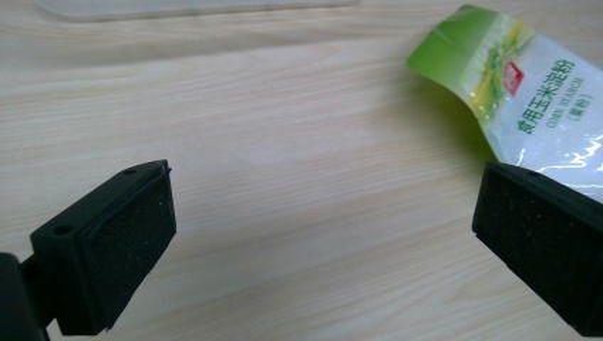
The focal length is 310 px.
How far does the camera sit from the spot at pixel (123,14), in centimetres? 17.8
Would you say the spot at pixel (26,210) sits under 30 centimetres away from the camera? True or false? true
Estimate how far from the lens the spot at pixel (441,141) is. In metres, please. 0.210
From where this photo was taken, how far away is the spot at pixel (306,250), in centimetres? 16.0
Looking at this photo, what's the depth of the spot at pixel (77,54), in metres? 0.166
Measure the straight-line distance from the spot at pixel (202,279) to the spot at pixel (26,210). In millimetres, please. 82
